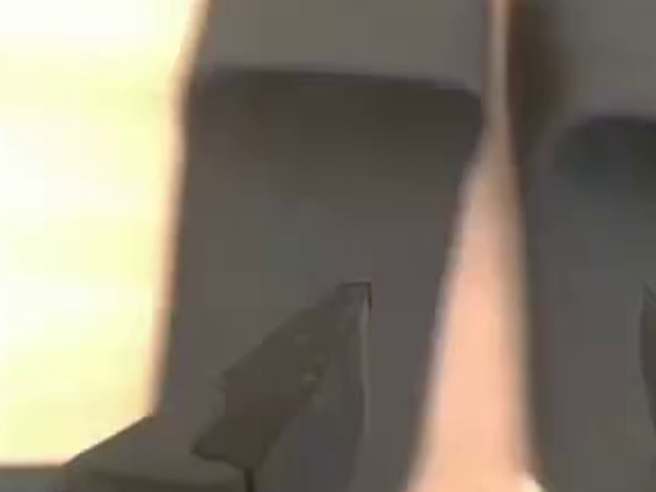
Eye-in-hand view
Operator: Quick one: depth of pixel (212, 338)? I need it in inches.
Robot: 8.0 in.
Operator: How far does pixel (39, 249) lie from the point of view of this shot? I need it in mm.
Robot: 249 mm.
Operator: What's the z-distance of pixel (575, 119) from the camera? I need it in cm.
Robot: 20.2 cm.
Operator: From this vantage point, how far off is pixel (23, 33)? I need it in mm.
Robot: 270 mm.
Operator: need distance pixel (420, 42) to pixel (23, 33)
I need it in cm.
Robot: 14.8 cm.
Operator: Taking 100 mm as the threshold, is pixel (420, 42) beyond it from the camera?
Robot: Yes.
